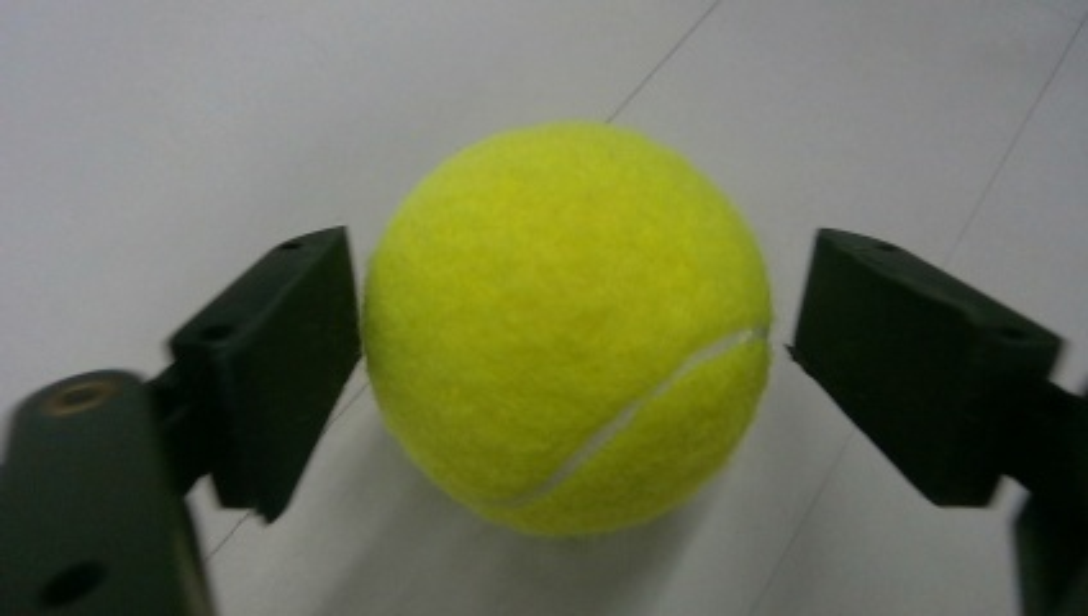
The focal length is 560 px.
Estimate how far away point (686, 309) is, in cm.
6.7
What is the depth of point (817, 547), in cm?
11.5
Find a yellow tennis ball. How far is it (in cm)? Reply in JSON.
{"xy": [568, 301], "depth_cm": 6.4}
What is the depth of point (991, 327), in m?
0.068
